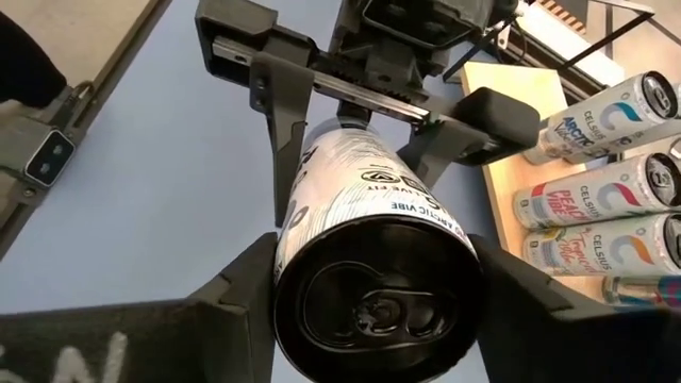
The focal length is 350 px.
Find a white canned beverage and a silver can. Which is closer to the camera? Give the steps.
White canned beverage: pixel (630, 187), depth: about 32.2 cm
Silver can: pixel (628, 290), depth: about 42.0 cm
Depths: 32.2 < 42.0
Answer: white canned beverage
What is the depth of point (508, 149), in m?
0.188
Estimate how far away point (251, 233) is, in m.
0.355
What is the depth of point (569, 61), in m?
0.568
